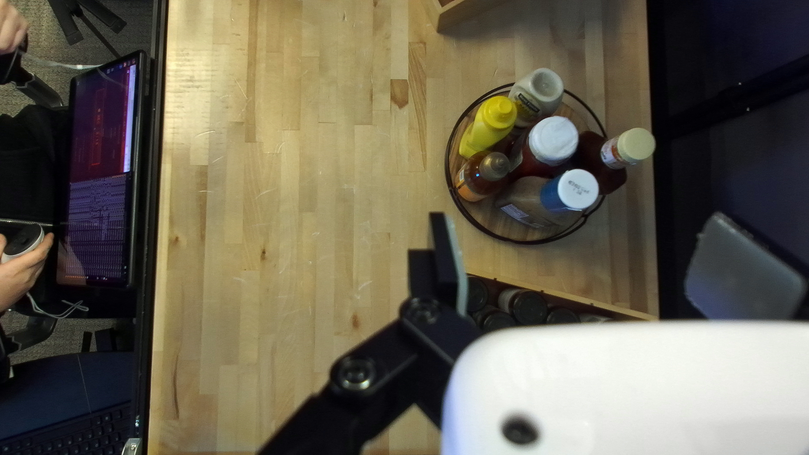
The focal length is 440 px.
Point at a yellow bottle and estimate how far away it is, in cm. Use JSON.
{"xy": [495, 116], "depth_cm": 52.2}
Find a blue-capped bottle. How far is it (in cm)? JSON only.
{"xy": [543, 202], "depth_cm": 51.0}
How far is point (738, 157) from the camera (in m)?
0.734
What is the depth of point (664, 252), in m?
0.874
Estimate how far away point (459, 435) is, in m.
0.076
